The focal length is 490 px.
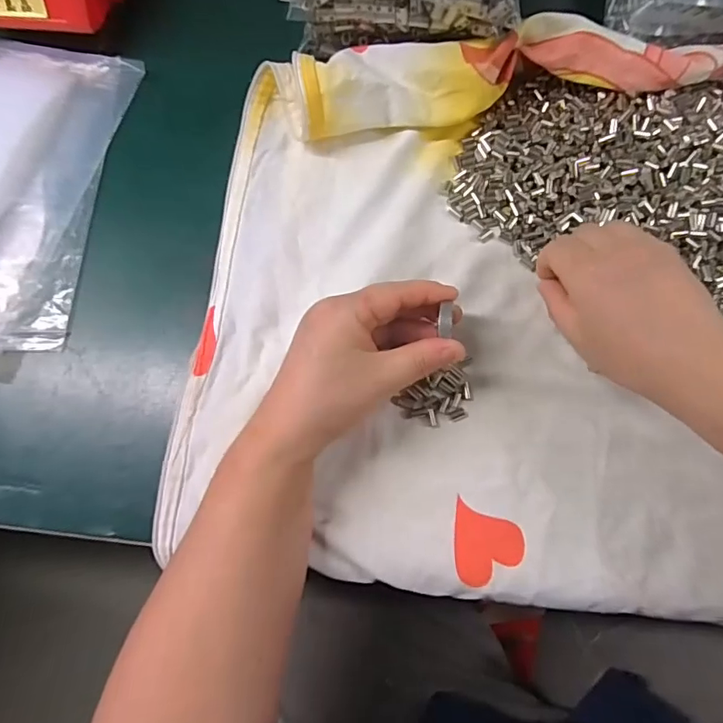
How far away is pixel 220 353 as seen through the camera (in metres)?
0.33

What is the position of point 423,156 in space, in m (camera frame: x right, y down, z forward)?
(0.048, -0.157, 0.356)

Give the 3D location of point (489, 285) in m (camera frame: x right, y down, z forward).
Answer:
(0.090, -0.055, 0.338)

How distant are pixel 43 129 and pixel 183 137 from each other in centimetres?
10.4

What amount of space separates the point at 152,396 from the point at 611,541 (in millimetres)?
300

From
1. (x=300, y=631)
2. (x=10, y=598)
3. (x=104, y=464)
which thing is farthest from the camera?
(x=10, y=598)

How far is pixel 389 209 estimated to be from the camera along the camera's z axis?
0.35 meters

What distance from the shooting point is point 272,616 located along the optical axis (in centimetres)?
26.9

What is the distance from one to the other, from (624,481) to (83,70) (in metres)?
0.50

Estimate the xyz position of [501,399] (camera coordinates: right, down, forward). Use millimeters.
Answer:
(92, 22, 323)

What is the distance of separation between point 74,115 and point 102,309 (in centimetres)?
16.4

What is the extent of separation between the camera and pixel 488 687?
42.1cm

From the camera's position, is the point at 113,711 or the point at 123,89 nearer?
the point at 113,711

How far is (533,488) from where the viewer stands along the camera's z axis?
311 mm

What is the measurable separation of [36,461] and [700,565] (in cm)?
40.7

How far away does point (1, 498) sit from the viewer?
32.1 cm

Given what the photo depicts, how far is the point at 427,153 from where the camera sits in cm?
35.6

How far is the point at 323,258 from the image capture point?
13.39 inches

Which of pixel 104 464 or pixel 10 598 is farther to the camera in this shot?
pixel 10 598

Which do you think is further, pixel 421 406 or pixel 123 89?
pixel 123 89

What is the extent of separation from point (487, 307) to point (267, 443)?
6.82 inches

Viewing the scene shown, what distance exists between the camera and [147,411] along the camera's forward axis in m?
0.33

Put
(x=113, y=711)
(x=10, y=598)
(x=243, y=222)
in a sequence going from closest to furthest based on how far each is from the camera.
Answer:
(x=113, y=711) < (x=243, y=222) < (x=10, y=598)
